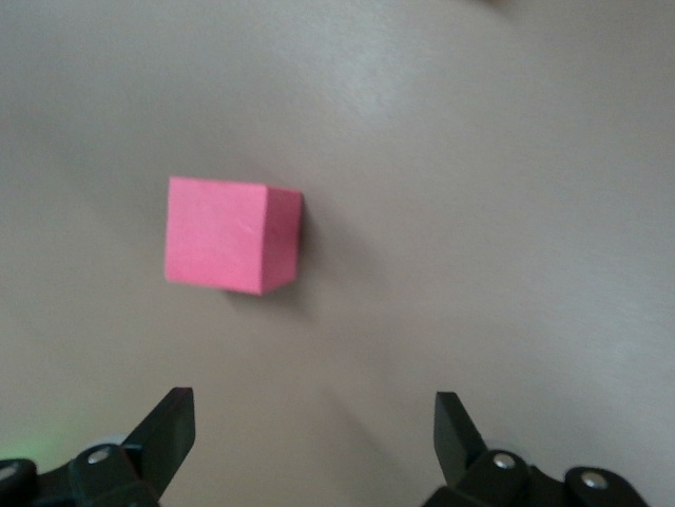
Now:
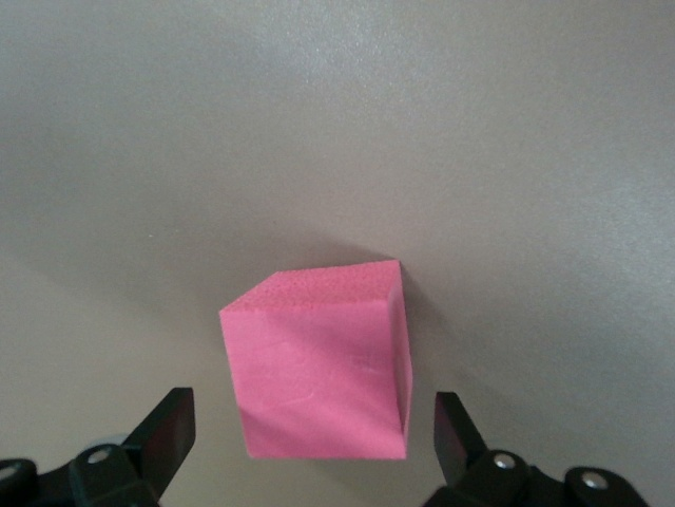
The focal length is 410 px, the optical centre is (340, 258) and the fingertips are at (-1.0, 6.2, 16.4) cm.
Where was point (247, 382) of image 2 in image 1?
[176, 227]
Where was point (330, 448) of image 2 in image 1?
[216, 277]
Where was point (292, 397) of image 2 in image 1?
[201, 241]
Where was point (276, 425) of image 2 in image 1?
[188, 257]
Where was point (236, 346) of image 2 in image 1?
[175, 203]
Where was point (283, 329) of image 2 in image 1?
[205, 195]
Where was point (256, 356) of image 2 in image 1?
[186, 211]
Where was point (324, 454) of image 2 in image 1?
[212, 283]
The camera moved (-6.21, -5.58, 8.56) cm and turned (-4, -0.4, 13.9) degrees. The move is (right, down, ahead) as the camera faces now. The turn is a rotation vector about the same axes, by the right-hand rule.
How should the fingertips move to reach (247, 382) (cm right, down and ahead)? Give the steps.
Same point in image 1: (176, 227)
Lens distortion: small
Corrected for the turn = (176, 227) rotated by (4, 0.4, -13.9) degrees = (172, 239)
Shift in y = 239 − 382 = -143 px
Pixels from centre = 239 − 258 = -19 px
Depth = (focal length × move down − pixels from centre × move ahead) ÷ shift = (410 × (-5.58) − (-19) × 8.56) ÷ (-143) = (-2287.8 − (-162.64)) ÷ (-143) = -2125.16 ÷ (-143) = 14.9 cm
Right of the camera = (x − centre x) × depth ÷ focal length = (247 − 340) × 14.9 ÷ 410 = -3.4 cm
Down from the camera = (y − centre y) × depth ÷ focal length = (382 − 258) × 14.9 ÷ 410 = 4.5 cm
From the fingertips = (right, down, depth) − fingertips = (-3.4, 4.5, 14.9) − (-1.0, 6.2, 16.4) = (-2.4, -1.7, -1.5) cm
Between the fingers? no
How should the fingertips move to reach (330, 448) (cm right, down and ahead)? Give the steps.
Same point in image 1: (216, 277)
Lens distortion: small
Corrected for the turn = (216, 277) rotated by (4, 0.4, -13.9) degrees = (224, 277)
Shift in y = 277 − 448 = -171 px
Pixels from centre = 277 − 258 = 19 px
Depth = (focal length × move down − pixels from centre × move ahead) ÷ shift = (410 × (-5.58) − 19 × 8.56) ÷ (-171) = (-2287.8 − 162.64) ÷ (-171) = -2450.44 ÷ (-171) = 14.3 cm
Right of the camera = (x − centre x) × depth ÷ focal length = (330 − 340) × 14.3 ÷ 410 = -0.3 cm
Down from the camera = (y − centre y) × depth ÷ focal length = (448 − 258) × 14.3 ÷ 410 = 6.6 cm
From the fingertips = (right, down, depth) − fingertips = (-0.3, 6.6, 14.3) − (-1.0, 6.2, 16.4) = (0.7, 0.4, -2.1) cm
Between the fingers? yes
